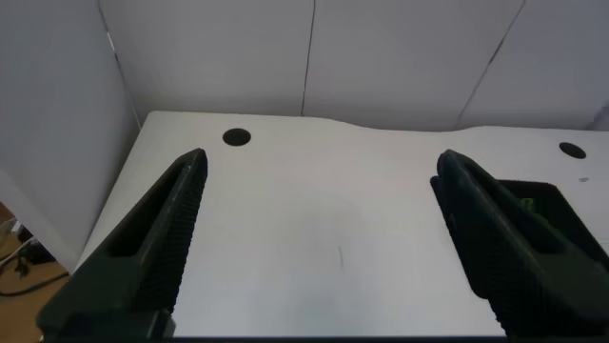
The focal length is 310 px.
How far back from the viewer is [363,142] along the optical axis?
25.96 inches

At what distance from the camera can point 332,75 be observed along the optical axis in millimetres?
693

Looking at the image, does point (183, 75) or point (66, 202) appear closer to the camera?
point (66, 202)

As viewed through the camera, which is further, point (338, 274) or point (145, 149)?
point (145, 149)

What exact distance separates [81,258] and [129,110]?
0.36 metres

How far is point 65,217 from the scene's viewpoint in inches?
16.06

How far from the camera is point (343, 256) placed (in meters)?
0.48

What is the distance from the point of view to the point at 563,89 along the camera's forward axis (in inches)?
29.33

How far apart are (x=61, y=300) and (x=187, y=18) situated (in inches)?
24.85

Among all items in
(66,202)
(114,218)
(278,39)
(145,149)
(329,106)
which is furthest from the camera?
(329,106)

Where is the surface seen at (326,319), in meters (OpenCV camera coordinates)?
(0.038, 0.200, 0.410)

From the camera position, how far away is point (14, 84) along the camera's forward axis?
33.1cm

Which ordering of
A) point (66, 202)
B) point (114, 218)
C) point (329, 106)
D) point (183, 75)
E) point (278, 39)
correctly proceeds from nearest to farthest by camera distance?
point (66, 202) → point (114, 218) → point (278, 39) → point (183, 75) → point (329, 106)

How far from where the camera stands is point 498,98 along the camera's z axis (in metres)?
0.75

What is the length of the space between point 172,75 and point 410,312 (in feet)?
2.10

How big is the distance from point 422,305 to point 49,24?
63.5 cm

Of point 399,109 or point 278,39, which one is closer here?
point 278,39

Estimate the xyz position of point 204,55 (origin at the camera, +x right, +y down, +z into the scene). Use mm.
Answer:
(-198, -241, 643)

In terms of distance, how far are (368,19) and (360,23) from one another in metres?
0.02

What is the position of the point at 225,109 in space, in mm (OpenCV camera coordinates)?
(-173, -144, 724)

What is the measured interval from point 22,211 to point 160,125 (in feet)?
1.02

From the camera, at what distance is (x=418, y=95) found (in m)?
0.73

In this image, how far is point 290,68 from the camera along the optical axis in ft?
2.21
